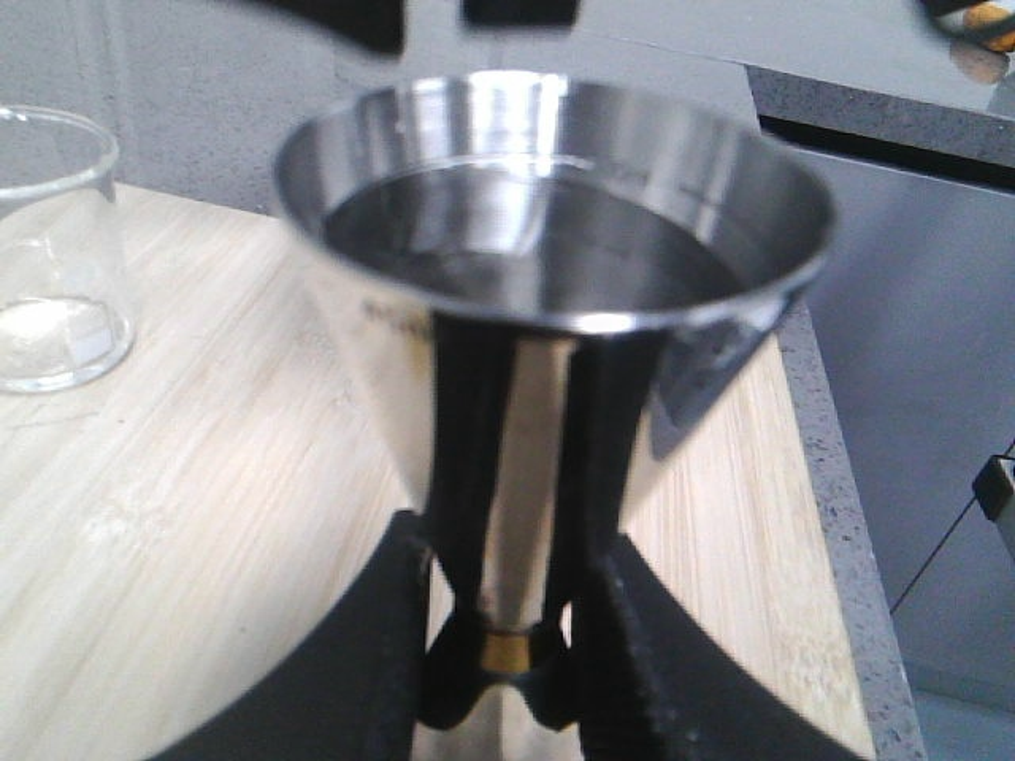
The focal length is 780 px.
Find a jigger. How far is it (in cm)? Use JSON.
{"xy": [555, 257], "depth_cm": 10.7}
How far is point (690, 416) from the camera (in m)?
0.08
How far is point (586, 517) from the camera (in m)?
0.08
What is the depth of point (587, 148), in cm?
10.6
